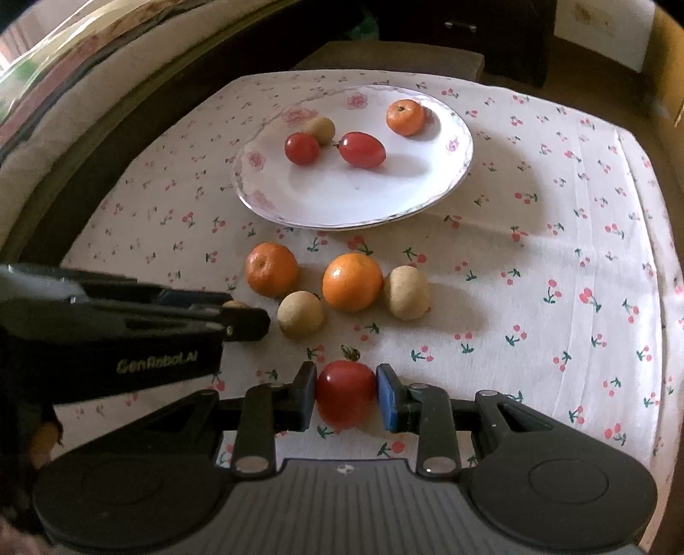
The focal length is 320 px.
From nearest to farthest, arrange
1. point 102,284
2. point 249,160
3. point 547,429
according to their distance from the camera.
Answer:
point 547,429 < point 102,284 < point 249,160

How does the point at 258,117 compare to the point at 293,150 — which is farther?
the point at 258,117

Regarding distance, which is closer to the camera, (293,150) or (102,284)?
(102,284)

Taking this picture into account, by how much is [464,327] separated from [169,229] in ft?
0.840

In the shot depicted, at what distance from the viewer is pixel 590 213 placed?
0.630ft

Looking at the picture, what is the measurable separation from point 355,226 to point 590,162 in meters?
0.245

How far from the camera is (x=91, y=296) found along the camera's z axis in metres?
0.122

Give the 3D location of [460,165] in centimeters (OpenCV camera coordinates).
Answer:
(7.9, -9.0, 19.5)

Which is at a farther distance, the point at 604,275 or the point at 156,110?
the point at 156,110

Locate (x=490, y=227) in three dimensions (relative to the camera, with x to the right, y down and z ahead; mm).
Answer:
(101, -48, 203)

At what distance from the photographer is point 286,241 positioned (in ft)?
0.744

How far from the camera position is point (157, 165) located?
1.016ft

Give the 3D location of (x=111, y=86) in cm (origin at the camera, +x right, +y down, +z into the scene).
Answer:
(-30.0, -26.8, 25.5)

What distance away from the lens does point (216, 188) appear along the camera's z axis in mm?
269

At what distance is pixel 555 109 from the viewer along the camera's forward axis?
0.248 meters

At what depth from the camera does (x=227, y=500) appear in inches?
1.80

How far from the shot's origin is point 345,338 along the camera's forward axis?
0.615 feet

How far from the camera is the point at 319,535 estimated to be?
3.9 cm

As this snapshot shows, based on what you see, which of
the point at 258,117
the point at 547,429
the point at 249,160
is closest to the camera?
the point at 547,429

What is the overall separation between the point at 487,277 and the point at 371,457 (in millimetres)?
129

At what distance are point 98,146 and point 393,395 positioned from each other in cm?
44.4

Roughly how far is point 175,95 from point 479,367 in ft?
1.663

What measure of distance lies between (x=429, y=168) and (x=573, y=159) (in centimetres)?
15.0
